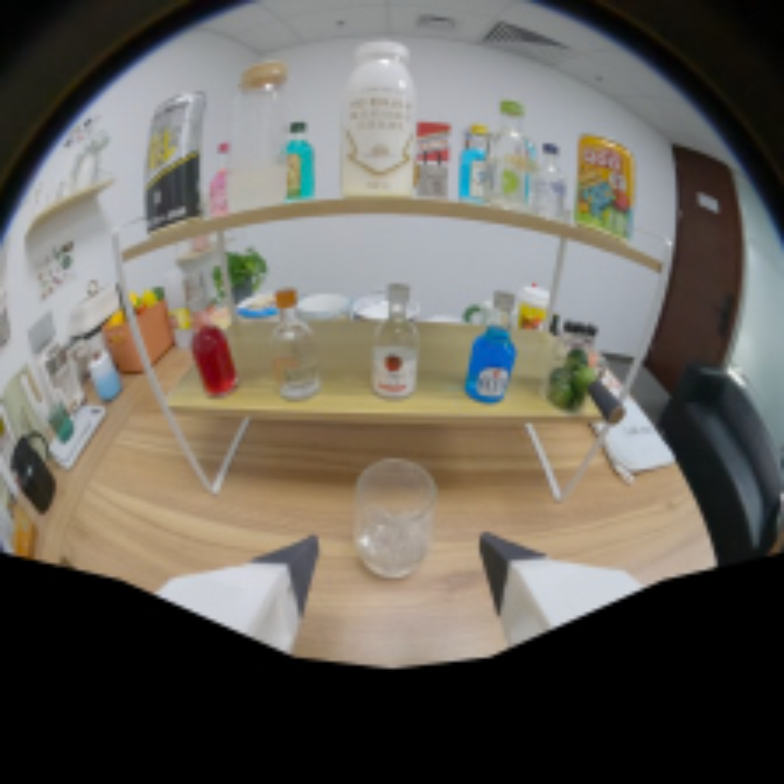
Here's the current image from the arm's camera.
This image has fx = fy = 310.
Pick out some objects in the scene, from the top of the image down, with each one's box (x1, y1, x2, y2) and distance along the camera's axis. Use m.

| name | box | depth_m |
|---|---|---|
| clear glass bottle | [490, 102, 528, 210] | 0.147 |
| blue liquid bottle | [287, 122, 315, 200] | 0.235 |
| clear glass bottle | [532, 144, 567, 220] | 0.234 |
| two-tier wooden shelf | [116, 200, 672, 500] | 0.350 |
| clear glass bottle | [371, 284, 420, 399] | 0.240 |
| clear glass bottle | [273, 287, 318, 399] | 0.249 |
| blue liquid bottle | [466, 290, 518, 402] | 0.246 |
| red liquid bottle | [192, 308, 238, 396] | 0.240 |
| jar with green limes | [542, 322, 598, 413] | 0.248 |
| clear drinking glass | [354, 458, 438, 578] | 0.213 |

